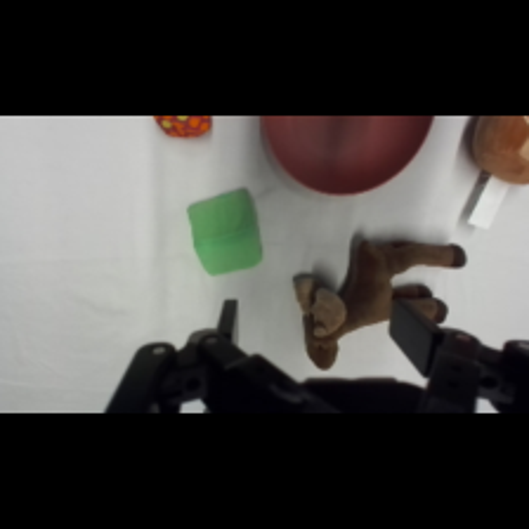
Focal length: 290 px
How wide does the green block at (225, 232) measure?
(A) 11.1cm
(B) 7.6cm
(B)
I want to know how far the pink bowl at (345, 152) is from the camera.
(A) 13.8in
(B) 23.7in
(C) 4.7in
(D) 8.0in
(A)
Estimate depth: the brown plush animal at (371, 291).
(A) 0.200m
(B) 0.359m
(B)
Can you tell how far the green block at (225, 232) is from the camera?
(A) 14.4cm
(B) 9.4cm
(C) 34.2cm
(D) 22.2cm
(C)
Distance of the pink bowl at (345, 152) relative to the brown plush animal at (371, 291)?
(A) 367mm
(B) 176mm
(B)
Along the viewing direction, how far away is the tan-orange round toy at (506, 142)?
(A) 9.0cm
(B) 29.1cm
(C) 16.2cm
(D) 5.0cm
(B)
